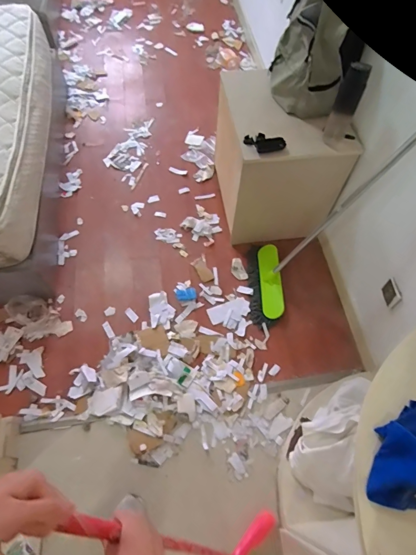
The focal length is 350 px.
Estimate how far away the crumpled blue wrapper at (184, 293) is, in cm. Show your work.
Endpoints: (175, 296), (196, 293)
Real span ≈ 9.8 cm
Span in the image = √((196 - 175)² + (296 - 293)²) = 21 px
Distance from the camera = focal length · real span / span in the image = 350 · 9.8 / 21 = 163.3 cm
